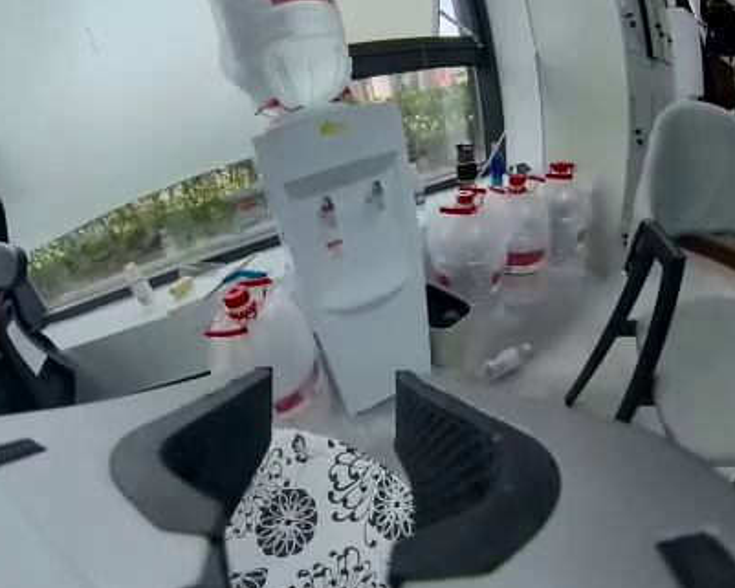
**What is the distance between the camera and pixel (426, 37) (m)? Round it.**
0.91 m from the camera.

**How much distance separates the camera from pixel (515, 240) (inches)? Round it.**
Around 38 in.

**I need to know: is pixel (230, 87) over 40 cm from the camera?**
yes

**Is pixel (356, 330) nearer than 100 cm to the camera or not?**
yes

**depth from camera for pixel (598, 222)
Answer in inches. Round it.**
I'd say 40 in.

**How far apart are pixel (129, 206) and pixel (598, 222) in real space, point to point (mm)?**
Roughly 2021 mm.

